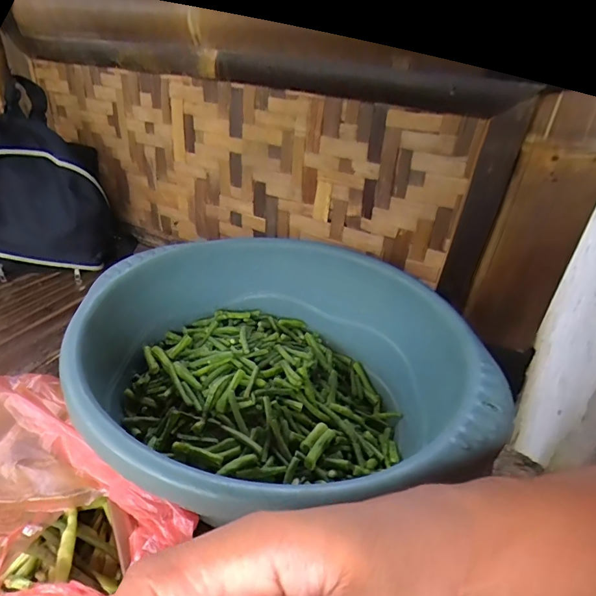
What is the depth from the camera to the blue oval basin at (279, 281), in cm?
42.2
